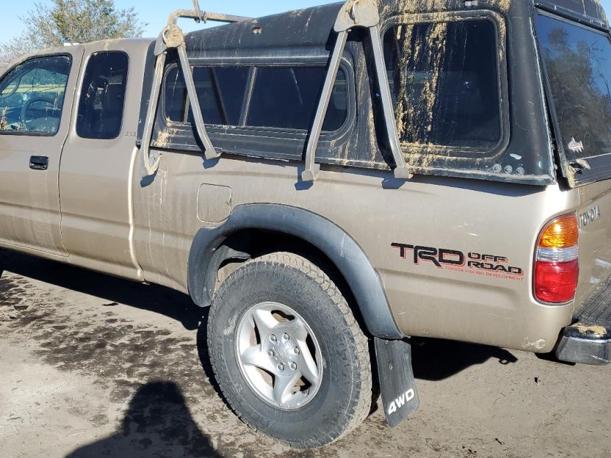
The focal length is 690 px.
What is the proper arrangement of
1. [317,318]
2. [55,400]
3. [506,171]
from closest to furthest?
[506,171] → [317,318] → [55,400]

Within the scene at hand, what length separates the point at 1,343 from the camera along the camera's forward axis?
15.1 ft

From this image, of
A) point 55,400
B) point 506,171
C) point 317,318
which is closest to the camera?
point 506,171

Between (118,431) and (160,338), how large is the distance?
4.22 feet

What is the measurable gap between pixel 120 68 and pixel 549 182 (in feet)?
8.91

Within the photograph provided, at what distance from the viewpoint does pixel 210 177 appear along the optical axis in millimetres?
3604

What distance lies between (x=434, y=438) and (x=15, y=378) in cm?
246

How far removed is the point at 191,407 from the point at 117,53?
7.18 feet

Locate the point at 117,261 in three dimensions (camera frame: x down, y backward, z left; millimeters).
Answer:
(198, -4181, 1157)

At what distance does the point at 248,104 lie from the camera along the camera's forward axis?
140 inches

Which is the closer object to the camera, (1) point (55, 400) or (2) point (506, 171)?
(2) point (506, 171)

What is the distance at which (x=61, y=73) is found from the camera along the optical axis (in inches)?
178

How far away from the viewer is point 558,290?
8.96 feet

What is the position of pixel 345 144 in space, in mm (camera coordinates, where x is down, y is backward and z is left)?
(-379, -3102, -179)

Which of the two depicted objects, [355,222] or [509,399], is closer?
[355,222]

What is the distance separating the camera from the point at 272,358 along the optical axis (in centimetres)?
344

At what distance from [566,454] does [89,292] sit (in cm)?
388

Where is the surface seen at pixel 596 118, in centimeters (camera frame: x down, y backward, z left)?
(-52, -332, -137)

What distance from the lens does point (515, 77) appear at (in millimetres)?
2710

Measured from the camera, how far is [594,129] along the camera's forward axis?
3.24 meters

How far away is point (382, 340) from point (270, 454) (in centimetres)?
80

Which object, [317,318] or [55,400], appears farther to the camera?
[55,400]

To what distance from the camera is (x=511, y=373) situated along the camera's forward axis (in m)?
4.34
